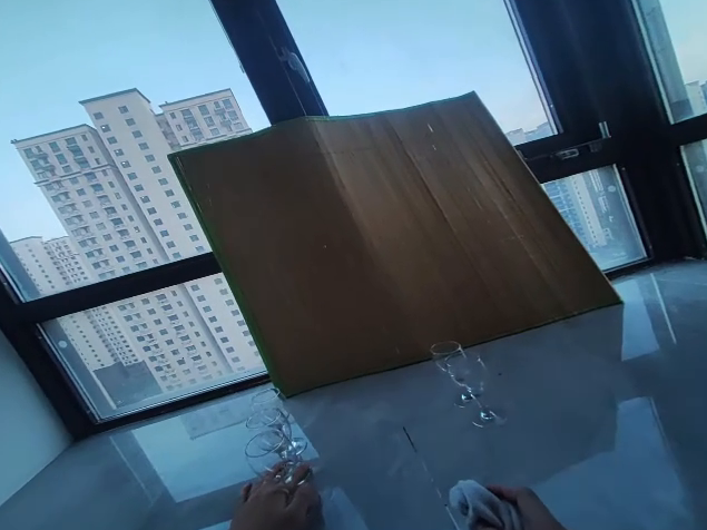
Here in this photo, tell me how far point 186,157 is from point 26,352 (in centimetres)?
81.4

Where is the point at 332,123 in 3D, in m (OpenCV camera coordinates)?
(-0.057, -0.469, 0.858)

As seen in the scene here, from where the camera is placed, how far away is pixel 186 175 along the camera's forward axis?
831 millimetres

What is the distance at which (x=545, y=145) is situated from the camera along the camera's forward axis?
98.7 cm

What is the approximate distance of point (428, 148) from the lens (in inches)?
35.82

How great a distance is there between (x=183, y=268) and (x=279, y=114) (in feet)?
1.860

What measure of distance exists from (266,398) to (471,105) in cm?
113.3

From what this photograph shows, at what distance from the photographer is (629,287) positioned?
1161mm

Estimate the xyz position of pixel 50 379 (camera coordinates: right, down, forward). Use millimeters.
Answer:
(-833, 415, 902)

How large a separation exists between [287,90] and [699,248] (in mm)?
1267

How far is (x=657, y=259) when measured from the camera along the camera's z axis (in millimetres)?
1101

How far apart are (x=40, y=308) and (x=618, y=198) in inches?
66.35

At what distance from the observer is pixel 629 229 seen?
3.600ft

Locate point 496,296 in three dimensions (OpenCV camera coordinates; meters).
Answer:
(0.332, 0.099, 0.827)

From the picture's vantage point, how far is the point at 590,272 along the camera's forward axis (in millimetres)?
876

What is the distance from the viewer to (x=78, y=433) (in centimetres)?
90.5

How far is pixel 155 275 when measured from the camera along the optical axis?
841 millimetres
